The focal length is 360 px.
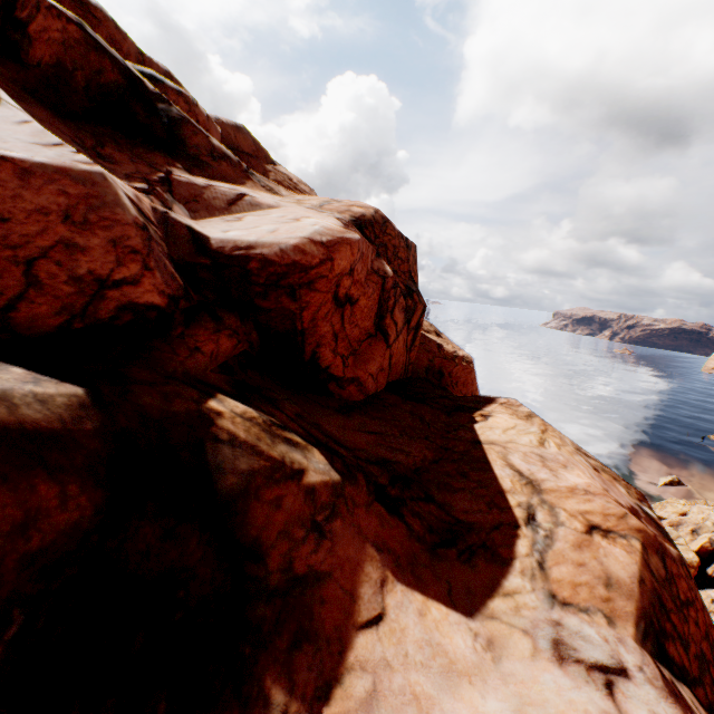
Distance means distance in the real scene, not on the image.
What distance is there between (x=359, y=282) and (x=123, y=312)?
719 cm

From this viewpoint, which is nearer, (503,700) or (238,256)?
(503,700)

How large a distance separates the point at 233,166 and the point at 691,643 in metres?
21.3

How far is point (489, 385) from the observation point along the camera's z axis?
78.9 metres

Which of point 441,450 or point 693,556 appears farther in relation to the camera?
point 693,556

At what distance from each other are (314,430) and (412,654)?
15.8ft

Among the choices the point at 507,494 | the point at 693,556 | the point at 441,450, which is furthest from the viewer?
the point at 693,556

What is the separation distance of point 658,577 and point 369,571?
658 cm

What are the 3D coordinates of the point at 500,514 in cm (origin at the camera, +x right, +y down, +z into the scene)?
(351, 386, 873)

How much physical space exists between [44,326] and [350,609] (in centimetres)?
770

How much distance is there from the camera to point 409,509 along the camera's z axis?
8367 millimetres

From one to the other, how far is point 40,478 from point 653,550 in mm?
11814

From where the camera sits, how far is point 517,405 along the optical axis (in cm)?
1391

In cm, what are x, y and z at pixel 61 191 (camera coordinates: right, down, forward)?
(-594, -334, 719)

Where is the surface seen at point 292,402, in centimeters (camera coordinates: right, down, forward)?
(-184, 130, 1027)

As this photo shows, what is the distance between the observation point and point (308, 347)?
11133mm

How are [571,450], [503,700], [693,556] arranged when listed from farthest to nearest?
[693,556] > [571,450] > [503,700]

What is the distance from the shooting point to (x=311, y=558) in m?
6.49

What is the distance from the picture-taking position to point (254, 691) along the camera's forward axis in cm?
487

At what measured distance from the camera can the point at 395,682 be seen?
5523 millimetres

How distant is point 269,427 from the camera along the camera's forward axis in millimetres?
7641

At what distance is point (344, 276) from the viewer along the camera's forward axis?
36.4 feet

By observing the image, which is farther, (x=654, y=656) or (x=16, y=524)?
(x=654, y=656)
